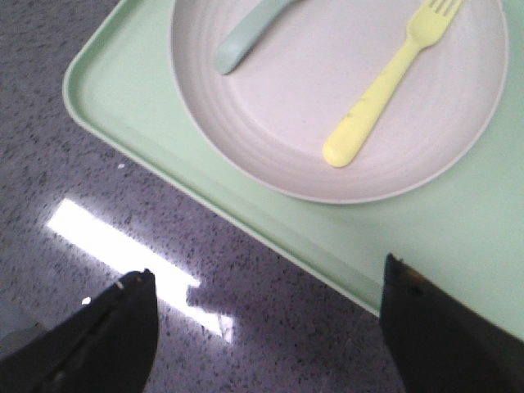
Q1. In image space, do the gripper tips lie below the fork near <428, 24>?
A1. Yes.

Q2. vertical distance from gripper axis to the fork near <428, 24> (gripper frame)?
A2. Offset is 3.0 inches up.

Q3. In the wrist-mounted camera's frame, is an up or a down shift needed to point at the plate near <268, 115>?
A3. Up, in its own frame.

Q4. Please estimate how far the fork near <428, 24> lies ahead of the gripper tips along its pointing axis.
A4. The fork near <428, 24>: 8.6 inches.

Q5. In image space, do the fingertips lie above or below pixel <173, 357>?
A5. In the photo, the fingertips are above pixel <173, 357>.

